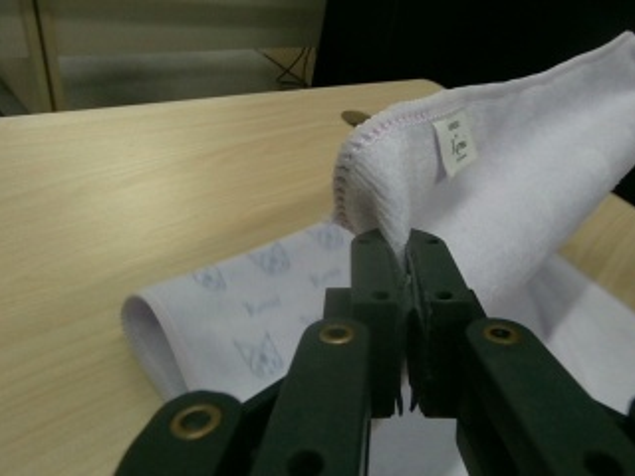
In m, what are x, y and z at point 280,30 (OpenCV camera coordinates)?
(-0.137, -0.795, 1.663)

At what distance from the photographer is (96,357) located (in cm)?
23.6

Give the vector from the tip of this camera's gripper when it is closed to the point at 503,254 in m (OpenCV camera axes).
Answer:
(0.048, -0.001, 0.039)

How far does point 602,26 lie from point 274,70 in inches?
62.87

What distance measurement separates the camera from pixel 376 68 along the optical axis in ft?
4.468

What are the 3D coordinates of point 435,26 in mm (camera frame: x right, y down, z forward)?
(332, -592, 1177)

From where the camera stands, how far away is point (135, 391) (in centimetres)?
22.8

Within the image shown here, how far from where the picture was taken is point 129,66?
182.5cm

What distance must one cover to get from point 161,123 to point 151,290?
20.8 centimetres

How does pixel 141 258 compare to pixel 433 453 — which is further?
pixel 141 258

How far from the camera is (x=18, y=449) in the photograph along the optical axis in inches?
7.85

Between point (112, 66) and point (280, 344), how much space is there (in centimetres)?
186.9

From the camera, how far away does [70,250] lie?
0.284 meters

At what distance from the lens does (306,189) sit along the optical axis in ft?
1.289

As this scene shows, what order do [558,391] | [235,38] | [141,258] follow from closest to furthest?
[558,391], [141,258], [235,38]

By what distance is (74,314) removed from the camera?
0.827 ft

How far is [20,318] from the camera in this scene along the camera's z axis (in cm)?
24.3

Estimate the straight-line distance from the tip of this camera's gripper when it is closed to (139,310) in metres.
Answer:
0.196

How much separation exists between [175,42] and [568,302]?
1.486 metres

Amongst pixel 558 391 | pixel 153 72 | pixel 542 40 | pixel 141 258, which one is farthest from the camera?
pixel 153 72

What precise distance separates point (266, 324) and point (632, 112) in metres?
0.258

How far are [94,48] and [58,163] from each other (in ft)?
3.985

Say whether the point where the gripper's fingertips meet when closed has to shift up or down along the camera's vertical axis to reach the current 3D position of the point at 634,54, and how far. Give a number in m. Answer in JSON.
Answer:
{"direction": "up", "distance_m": 0.125}

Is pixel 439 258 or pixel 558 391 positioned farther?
pixel 439 258

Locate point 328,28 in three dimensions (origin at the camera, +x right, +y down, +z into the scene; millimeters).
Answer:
(39, -695, 1427)

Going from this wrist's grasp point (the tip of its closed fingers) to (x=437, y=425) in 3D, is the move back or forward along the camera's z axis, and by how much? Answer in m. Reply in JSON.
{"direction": "forward", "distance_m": 0.140}

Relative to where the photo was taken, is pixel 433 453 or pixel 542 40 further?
pixel 542 40
